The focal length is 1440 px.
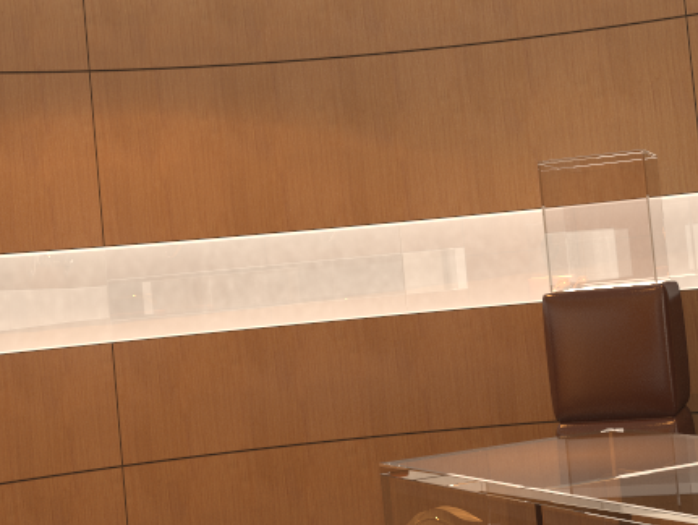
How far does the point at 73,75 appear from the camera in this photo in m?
6.00

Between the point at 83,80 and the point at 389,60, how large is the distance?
4.38 ft

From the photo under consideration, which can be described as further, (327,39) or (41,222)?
(327,39)

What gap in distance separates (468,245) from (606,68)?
96cm

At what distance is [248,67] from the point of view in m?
6.24

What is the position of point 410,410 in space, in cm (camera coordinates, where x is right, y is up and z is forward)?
(27, -64, 628)

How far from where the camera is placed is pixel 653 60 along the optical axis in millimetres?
6115

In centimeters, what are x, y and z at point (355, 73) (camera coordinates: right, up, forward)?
(3, 83, 629)

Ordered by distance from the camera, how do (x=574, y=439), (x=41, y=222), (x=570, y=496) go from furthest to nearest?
(x=41, y=222)
(x=574, y=439)
(x=570, y=496)

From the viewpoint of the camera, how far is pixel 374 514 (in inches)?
246

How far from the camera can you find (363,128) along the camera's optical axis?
6.29 metres

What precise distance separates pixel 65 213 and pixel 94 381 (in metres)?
0.71

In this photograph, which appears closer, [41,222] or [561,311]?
[561,311]

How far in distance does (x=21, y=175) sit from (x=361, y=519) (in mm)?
2063

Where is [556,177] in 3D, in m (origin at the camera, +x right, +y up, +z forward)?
(0.78, 0.32, 5.45)

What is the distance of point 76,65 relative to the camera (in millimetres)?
6007

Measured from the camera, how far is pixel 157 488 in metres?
6.06

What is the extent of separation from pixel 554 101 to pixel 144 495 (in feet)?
7.96

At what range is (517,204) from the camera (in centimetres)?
626

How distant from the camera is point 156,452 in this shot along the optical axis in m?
6.06

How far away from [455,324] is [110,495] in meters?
1.64

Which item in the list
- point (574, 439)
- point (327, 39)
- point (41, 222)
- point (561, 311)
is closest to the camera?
point (574, 439)
